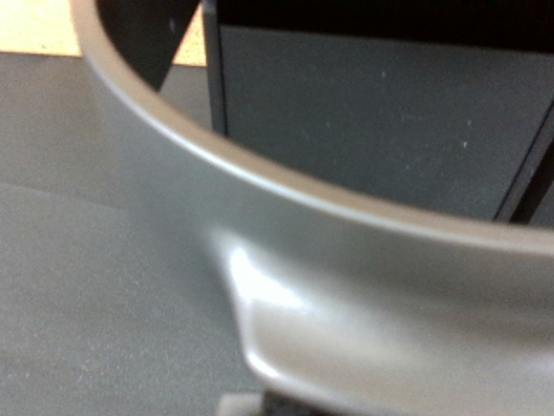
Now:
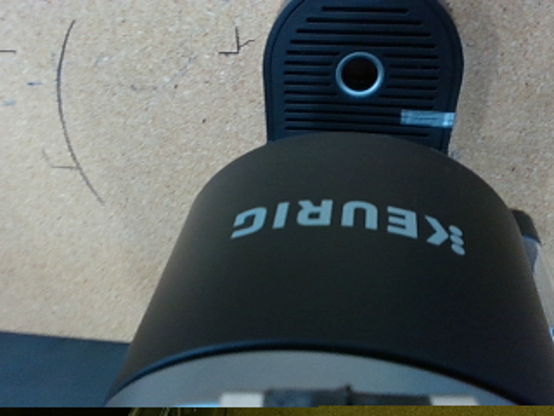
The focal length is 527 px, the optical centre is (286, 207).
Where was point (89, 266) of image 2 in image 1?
out of view
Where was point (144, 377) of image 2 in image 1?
moved
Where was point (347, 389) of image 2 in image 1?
moved
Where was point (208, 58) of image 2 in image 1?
out of view
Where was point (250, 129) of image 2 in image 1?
out of view
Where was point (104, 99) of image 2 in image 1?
out of view
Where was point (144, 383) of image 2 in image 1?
moved
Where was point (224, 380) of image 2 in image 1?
moved
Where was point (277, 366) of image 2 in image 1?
moved
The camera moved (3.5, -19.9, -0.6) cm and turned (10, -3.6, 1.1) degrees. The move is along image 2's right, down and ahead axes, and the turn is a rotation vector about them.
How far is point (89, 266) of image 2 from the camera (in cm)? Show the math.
Match in image 1: out of view, so can't triangulate
Depth by eye: about 51.1 cm
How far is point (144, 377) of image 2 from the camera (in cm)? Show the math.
Match in image 1: it moved, so can't triangulate
Depth by eye: about 11.2 cm
